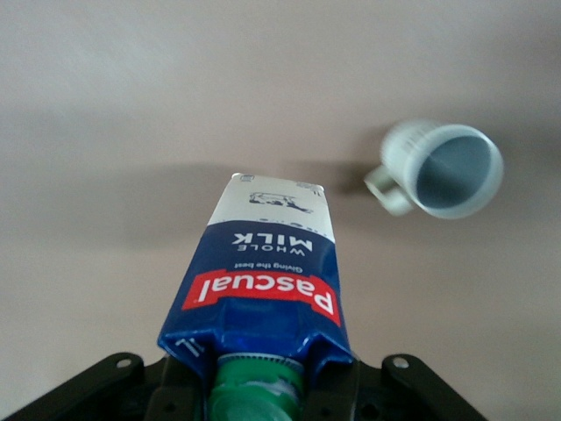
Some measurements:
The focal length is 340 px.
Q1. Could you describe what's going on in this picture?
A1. A blue and white carton of Pascual whole milk with a green cap appears upside down between the dark jaws of a gripper. Beyond it, a white mug sits on a plain, pale surface. Soft shadows fall across the surface.

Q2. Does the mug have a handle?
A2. Yes, it has a handle on its side.

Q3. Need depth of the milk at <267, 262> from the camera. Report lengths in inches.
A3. Somewhere near 5.1 inches.

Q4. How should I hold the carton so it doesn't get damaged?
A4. Grip its sides gently, without squeezing.

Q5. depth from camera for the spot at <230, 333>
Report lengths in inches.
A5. Approximately 3.9 inches.

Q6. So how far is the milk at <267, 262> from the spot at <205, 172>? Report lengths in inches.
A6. Roughly 11.7 inches in a straight line.

